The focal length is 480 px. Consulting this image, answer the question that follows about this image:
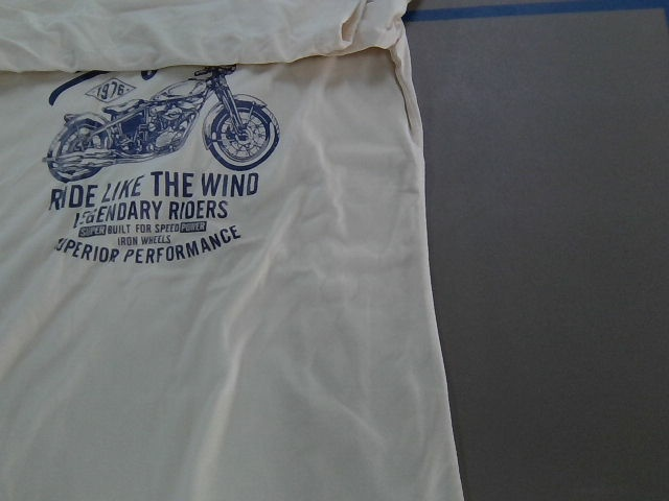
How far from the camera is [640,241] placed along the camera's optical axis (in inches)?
11.47

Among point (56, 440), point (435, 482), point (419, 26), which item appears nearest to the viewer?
point (435, 482)

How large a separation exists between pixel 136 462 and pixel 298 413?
97 mm

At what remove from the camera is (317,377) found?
0.284 m

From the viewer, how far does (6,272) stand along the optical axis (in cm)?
31.8

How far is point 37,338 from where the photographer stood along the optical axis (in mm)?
303

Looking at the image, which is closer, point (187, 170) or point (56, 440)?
point (56, 440)

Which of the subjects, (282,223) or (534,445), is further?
(282,223)

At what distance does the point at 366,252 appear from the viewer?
0.305m

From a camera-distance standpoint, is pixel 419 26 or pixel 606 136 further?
pixel 419 26

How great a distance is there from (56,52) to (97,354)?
0.769 ft

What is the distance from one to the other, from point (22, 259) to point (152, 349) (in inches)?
4.45

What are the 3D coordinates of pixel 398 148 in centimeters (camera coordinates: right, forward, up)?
(4.2, 32.2, 6.7)

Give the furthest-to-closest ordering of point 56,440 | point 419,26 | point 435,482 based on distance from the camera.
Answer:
point 419,26 → point 56,440 → point 435,482

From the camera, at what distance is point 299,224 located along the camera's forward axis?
0.311 m

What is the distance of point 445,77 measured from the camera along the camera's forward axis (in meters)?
0.339

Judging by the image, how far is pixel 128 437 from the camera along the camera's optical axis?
280 millimetres

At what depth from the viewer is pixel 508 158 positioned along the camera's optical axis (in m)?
0.316

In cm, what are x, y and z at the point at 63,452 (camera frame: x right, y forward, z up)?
(-15.8, 28.0, -11.9)

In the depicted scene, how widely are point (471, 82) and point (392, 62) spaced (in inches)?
2.27

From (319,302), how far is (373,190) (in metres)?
0.082

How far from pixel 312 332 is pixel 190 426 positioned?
0.088 meters

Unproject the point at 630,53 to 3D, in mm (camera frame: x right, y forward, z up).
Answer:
(202, 330, 134)
